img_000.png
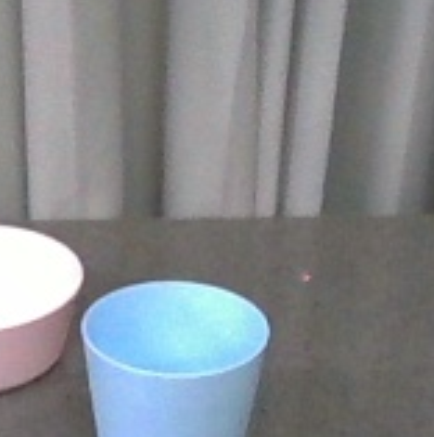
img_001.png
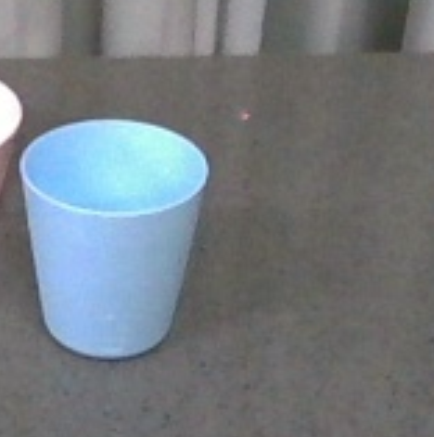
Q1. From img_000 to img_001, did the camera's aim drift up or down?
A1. Down.

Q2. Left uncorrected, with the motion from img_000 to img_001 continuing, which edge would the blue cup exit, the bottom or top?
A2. Top.

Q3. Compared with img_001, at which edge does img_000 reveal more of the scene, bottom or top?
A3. Top.

